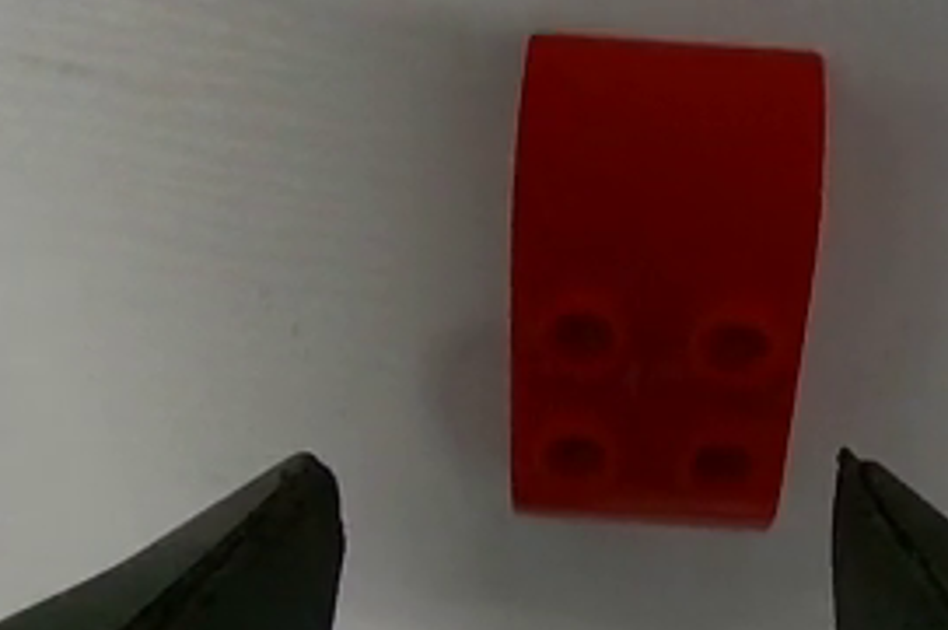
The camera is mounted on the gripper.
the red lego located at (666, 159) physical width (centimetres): 3.1
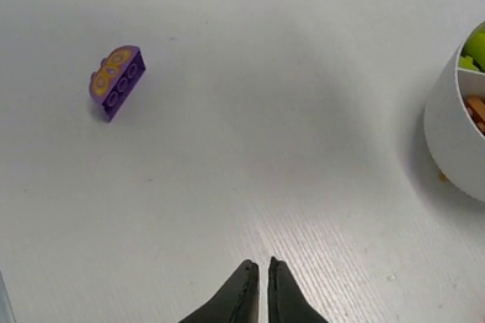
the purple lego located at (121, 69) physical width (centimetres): 3.1
